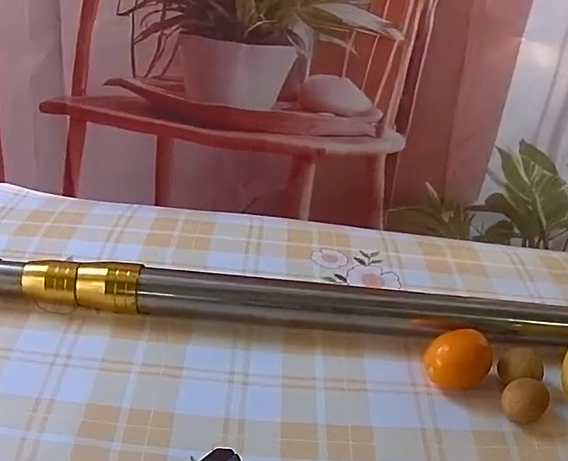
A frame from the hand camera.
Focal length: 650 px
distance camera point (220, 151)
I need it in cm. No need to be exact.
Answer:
approximately 82 centimeters
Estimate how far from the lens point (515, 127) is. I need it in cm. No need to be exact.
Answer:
approximately 77 centimeters
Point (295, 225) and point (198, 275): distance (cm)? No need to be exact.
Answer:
approximately 14 centimeters
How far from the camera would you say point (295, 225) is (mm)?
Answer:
approximately 521 millimeters
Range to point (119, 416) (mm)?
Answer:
approximately 325 millimeters
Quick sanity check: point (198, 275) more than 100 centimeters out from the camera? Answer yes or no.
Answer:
no
